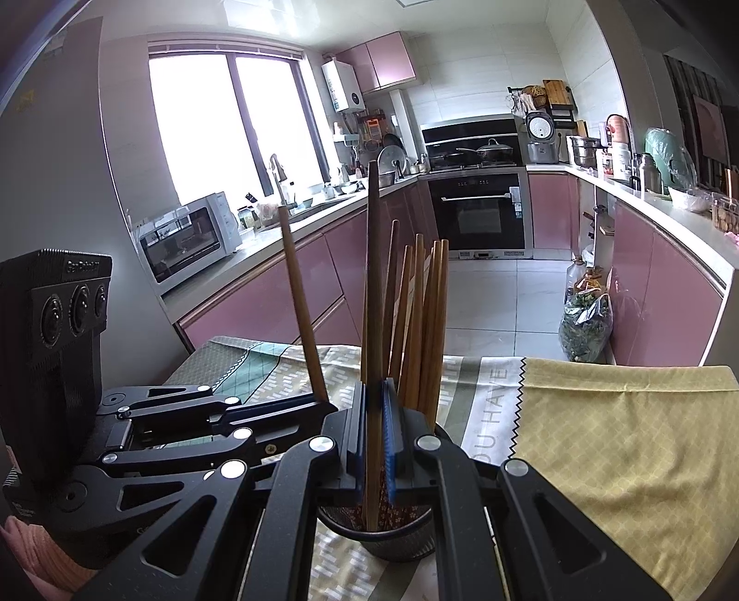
Question: In the actual world, pixel (255, 131) is how far from pixel (383, 100) (centimetres)? Return JSON.
Answer: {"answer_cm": 148.1}

Question: Tell me if pixel (255, 131) is beyond 60 centimetres from the camera. Return JSON.
Answer: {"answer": true}

Question: distance camera pixel (403, 349)
Answer in centimetres. Return JSON.
Answer: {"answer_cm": 16.6}

Question: which one is more distant pixel (459, 133) or pixel (572, 329)
Return JSON.
Answer: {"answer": "pixel (459, 133)"}

Question: Tell me the distance between pixel (572, 329) and pixel (403, 349). Answer in centimetres. Return JSON.
Answer: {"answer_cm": 124.4}

Question: What is the Euclidean distance between pixel (459, 133) and pixel (190, 153) (centimetres)? Return JSON.
Answer: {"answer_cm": 217.6}

